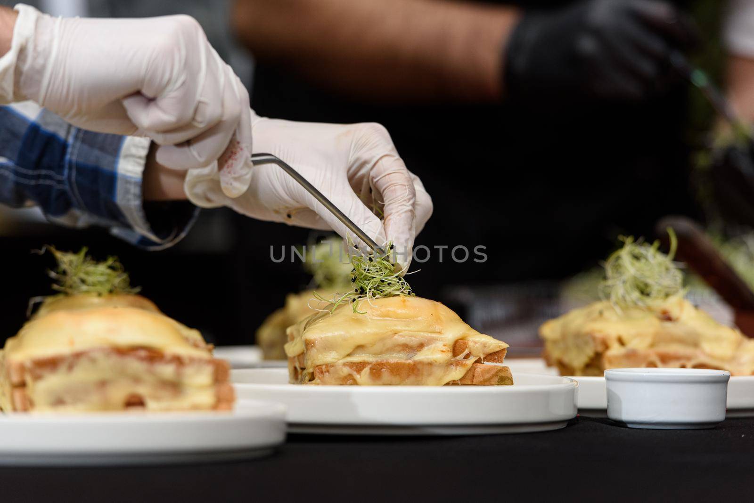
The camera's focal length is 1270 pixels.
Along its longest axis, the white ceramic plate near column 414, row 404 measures 18 cm.
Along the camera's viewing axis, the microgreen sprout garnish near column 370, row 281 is 79 cm out.
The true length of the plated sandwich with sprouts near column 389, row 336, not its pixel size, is 13 cm.
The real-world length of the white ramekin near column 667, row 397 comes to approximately 7 cm.
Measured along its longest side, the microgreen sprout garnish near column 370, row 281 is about 7 cm.
